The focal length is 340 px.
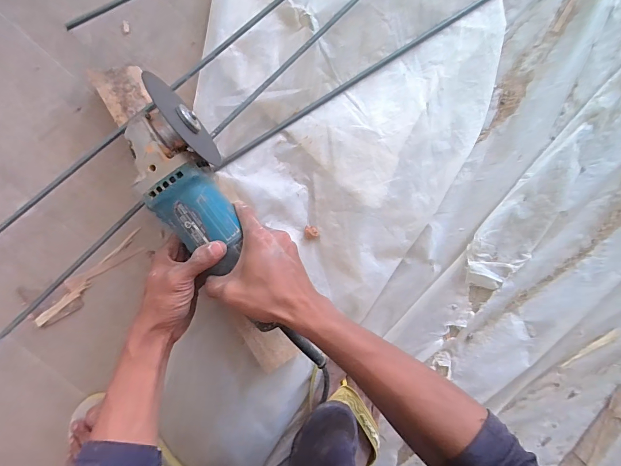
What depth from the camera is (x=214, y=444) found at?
0.428 metres

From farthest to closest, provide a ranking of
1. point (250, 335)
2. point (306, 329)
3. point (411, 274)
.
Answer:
point (411, 274)
point (250, 335)
point (306, 329)

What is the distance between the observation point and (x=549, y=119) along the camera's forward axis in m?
0.465

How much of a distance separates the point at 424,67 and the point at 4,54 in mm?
525

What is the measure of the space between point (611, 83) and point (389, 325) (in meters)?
0.458

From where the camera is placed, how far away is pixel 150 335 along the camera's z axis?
31.8 centimetres

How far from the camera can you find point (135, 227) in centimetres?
43.2

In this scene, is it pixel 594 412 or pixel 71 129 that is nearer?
pixel 71 129

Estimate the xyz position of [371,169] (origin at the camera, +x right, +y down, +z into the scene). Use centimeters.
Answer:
(7.7, -8.1, 43.2)

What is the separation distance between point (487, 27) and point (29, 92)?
1.937 feet

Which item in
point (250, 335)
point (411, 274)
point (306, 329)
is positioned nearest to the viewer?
point (306, 329)

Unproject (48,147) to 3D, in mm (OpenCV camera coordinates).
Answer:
(-329, -107, 425)

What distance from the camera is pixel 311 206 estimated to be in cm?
44.5

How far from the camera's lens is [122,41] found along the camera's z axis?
423mm

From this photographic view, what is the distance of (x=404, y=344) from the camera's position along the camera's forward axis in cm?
46.0

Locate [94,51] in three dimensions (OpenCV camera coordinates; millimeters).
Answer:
(-269, -226, 423)

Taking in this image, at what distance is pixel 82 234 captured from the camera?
0.436 m

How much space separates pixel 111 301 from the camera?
435mm

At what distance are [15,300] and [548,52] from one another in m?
0.776

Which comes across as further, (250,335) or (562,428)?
(562,428)

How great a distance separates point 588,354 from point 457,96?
410mm

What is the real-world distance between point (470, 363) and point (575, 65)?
0.431 m

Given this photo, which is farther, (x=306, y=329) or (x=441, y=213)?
(x=441, y=213)
